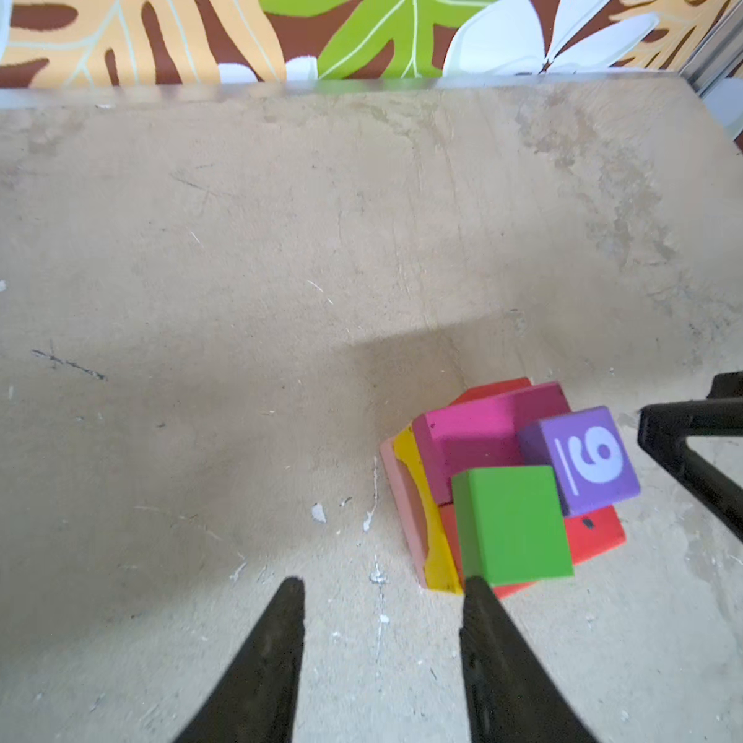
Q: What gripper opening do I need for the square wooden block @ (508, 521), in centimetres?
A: 3.2 centimetres
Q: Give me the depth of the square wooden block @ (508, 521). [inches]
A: 4.8 inches
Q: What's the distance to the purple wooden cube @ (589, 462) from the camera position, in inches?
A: 5.3 inches
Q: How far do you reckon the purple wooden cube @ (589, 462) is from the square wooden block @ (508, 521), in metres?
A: 0.036 metres
